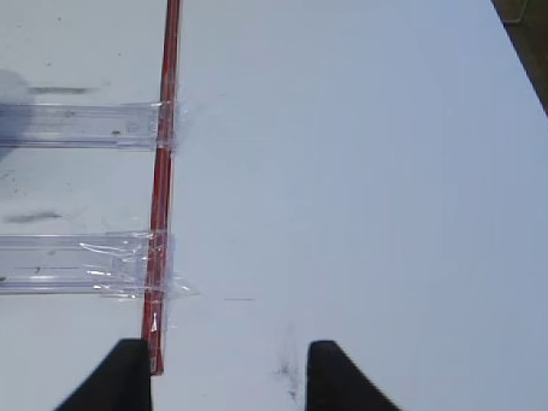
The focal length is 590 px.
1. gap between jaw tips and the red strip at (163,163) in inches?
10.8 inches
